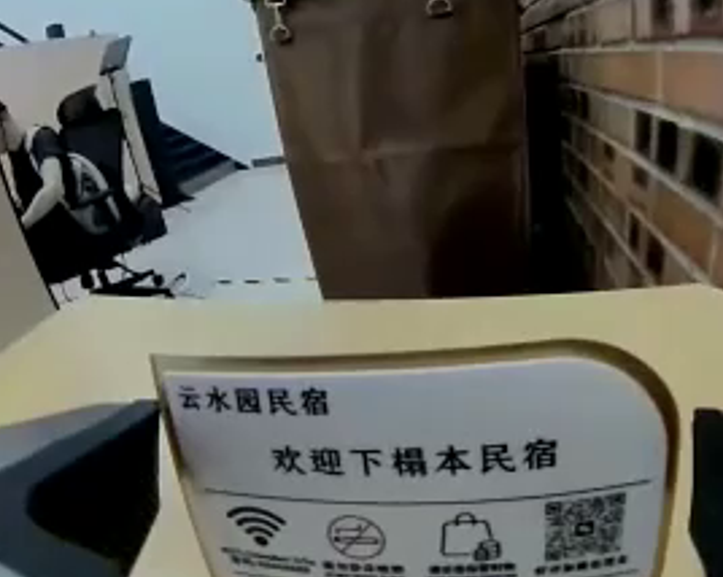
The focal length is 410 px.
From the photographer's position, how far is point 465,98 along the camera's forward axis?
473 millimetres

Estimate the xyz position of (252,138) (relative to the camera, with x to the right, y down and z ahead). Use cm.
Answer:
(-131.2, -171.0, 451.4)

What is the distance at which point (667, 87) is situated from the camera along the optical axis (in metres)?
0.26

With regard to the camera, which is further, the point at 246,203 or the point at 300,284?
the point at 246,203

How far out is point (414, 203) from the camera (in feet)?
1.84

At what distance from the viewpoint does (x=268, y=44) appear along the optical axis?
0.51 meters

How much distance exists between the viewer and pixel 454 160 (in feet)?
1.69

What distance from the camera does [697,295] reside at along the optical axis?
22.5cm

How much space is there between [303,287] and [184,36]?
392.2 cm

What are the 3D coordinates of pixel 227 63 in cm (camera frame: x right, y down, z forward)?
(-157.7, -247.3, 409.4)

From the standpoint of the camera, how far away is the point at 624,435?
0.232 feet

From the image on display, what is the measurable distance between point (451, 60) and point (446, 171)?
0.15m

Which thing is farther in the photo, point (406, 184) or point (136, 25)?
point (136, 25)

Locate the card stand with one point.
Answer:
(414, 516)

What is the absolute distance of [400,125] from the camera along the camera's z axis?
0.51 metres

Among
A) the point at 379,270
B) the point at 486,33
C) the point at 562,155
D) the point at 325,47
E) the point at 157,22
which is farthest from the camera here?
the point at 157,22

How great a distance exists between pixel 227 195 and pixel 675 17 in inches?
154.07

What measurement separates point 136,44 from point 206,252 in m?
3.54
